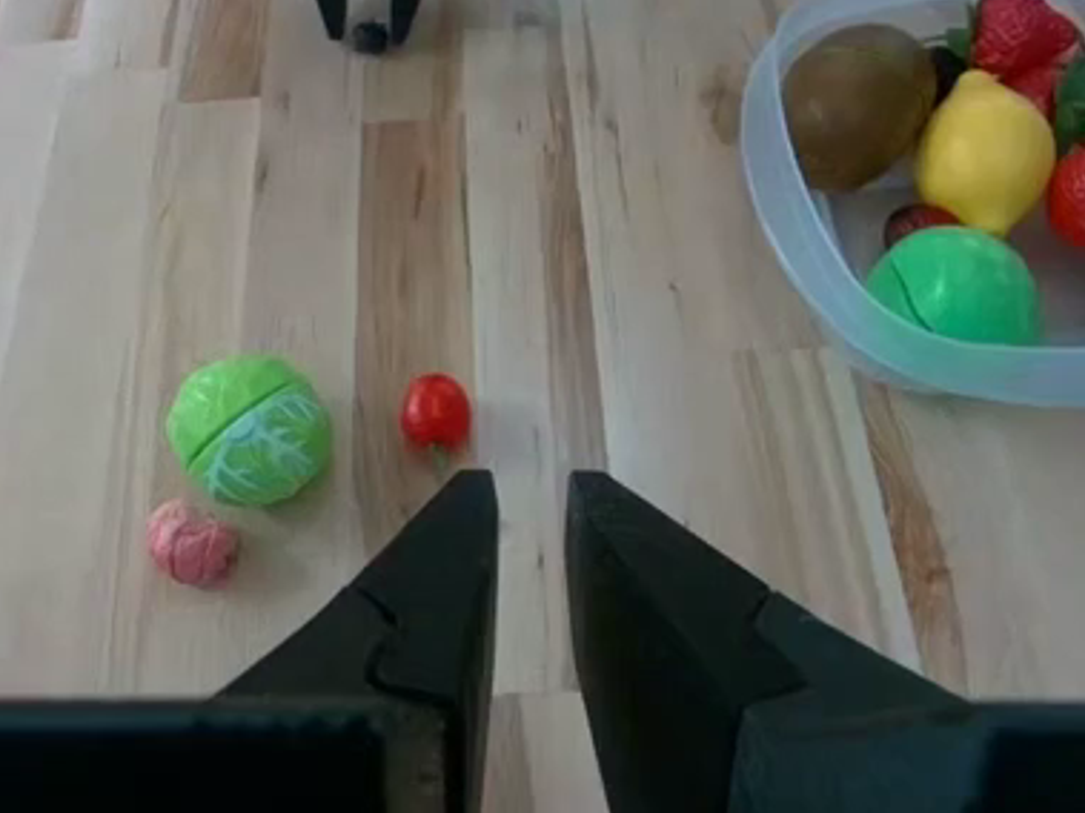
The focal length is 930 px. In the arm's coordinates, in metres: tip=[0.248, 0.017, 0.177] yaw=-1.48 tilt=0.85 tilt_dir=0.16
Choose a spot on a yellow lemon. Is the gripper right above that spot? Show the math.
Yellow lemon: pixel (986, 150)
Going straight down, the gripper lands at: (551, 725)
Offset right in the picture ≈ 0.151 m
Offset up in the picture ≈ 0.171 m
Picture right, in the arm's axes = (cos(yaw), sin(yaw)) = (cos(-1.48), sin(-1.48)) = (0.091, -0.996)
Picture up, in the arm's axes = (-sin(yaw), cos(yaw)) = (0.996, 0.091)
Move = offset right · picture right + offset up · picture up = 0.151 · (0.091, -0.996) + 0.171 · (0.996, 0.091) = (0.184, -0.135) m
New position = tip + move = (0.248, 0.017) + (0.184, -0.135) = (0.432, -0.118) m
Length of the move = √(0.184² + (-0.135)²) = 0.228 m
Lined up (within 0.02 m)? 0.228 ≥ 0.02, so no
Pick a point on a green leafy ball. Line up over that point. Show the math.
Green leafy ball: pixel (247, 419)
Going straight down, the gripper lands at: (551, 725)
Offset right in the picture ≈ -0.088 m
Offset up in the picture ≈ 0.082 m
Picture right, in the arm's axes = (cos(yaw), sin(yaw)) = (cos(-1.48), sin(-1.48)) = (0.091, -0.996)
Picture up, in the arm's axes = (-sin(yaw), cos(yaw)) = (0.996, 0.091)
Move = offset right · picture right + offset up · picture up = -0.088 · (0.091, -0.996) + 0.082 · (0.996, 0.091) = (0.074, 0.095) m
New position = tip + move = (0.248, 0.017) + (0.074, 0.095) = (0.322, 0.112) m
Length of the move = √(0.074² + 0.095²) = 0.120 m
Lined up already (within 0.02 m)? 0.120 ≥ 0.02, so no
